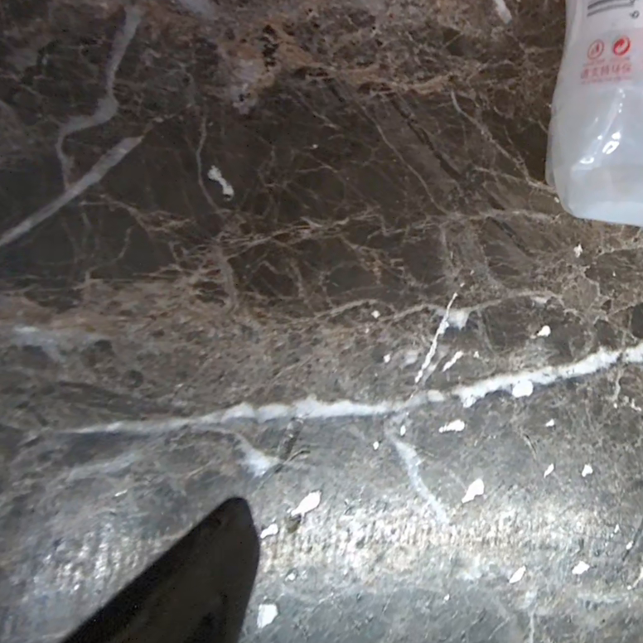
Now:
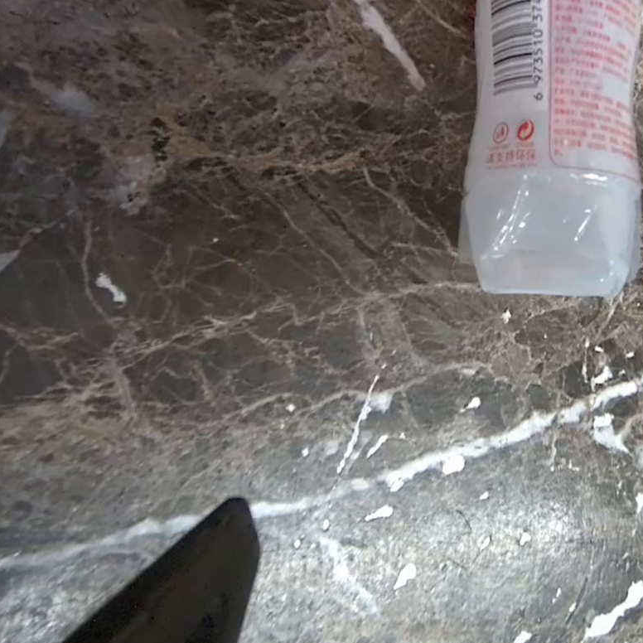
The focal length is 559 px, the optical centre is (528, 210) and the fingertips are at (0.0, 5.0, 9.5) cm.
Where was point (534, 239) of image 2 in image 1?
[626, 152]
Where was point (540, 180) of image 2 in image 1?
[635, 93]
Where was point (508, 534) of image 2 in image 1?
[571, 463]
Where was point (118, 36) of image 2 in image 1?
out of view
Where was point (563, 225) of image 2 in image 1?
out of view
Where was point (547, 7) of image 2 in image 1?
out of view
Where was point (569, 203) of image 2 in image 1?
out of view
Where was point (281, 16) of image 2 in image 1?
out of view
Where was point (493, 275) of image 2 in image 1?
[582, 188]
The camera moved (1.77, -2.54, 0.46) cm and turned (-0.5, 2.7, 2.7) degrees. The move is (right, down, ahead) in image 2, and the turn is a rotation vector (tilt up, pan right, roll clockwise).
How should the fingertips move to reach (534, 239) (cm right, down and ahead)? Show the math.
In image 1: (626, 152)
Lens distortion: small
Corrected for the turn = (626, 152) rotated by (0.5, -2.7, -2.7) degrees = (596, 144)
Shift in y = 144 − 239 = -95 px
Pixels from centre = 144 − 210 = -66 px
Depth = (focal length × move down − pixels from centre × move ahead) / shift = (559 × (-2.54) − (-66) × 0.46) / (-95) = (-1419.86 − (-30.36)) / (-95) = -1389.5 / (-95) = 14.6 cm
Right of the camera = (x − centre x) × depth / focal length = (534 − 528) × 14.6 / 559 = 0.2 cm
Down from the camera = (y − centre y) × depth / focal length = (239 − 210) × 14.6 / 559 = 0.8 cm
From the fingertips = (right, down, depth) − fingertips = (0.2, 0.8, 14.6) − (0.0, 5.0, 9.5) = (0.2, -4.2, 5.1) cm
Would closing now pinch that exact spot? no
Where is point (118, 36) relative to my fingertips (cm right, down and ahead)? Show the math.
In image 1: out of view, so can't triangulate
Depth ≈ 15.9 cm
Right of the camera ≈ -11.7 cm
Down from the camera ≈ -4.6 cm
From the fingertips = (right, down, depth) − fingertips = (-11.7, -4.6, 15.9) − (0.0, 5.0, 9.5) = (-11.7, -9.6, 6.4) cm
Would closing now pinch that exact spot? no
